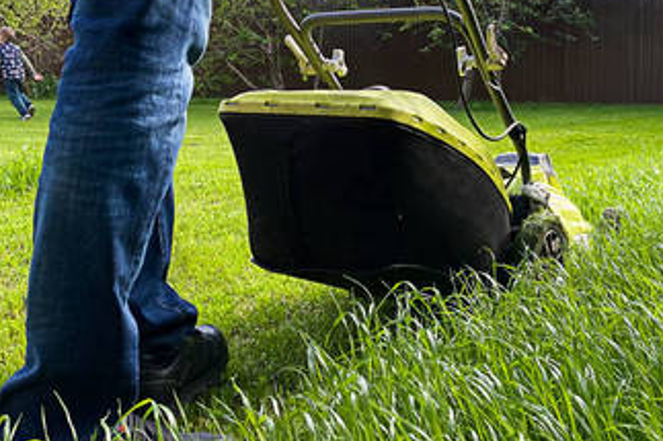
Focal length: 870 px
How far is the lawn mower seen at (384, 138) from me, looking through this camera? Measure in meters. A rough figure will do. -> 1.60 meters
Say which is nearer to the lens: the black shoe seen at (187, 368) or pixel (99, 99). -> pixel (99, 99)
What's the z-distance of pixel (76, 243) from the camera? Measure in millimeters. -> 1135 millimeters
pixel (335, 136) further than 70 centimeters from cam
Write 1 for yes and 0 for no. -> 1
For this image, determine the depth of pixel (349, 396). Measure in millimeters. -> 1355 millimeters
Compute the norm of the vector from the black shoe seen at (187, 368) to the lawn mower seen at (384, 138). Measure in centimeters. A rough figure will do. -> 56 centimeters
